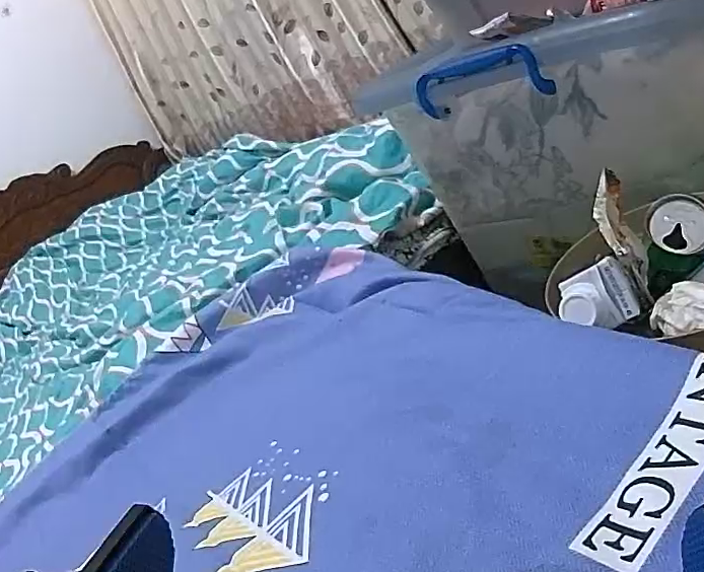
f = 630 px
Length of the straight line joining pixel (655,86) and the small white bottle located at (580,303), in inches?
distance from pixel (655,86) to the small white bottle located at (580,303) is roughly 8.4 in
I need to know: is the small white bottle located at (580,303) over 6 in from the camera?
Yes.
Please determine whether the green can located at (677,240) is closer to the camera than pixel (190,2).
Yes.
please estimate depth for pixel (694,111)
(Unit: inches)
The range from the camera to pixel (694,111) is 17.8 in.
So which is further, pixel (54,226) or pixel (655,86)?
Between pixel (655,86) and pixel (54,226), the one that lies farther from the camera is pixel (54,226).
in the picture how much farther away pixel (467,274) is than pixel (570,191)
(Unit: inches)
The depth of pixel (467,274) exceeds that of pixel (570,191) by 9.7 in.
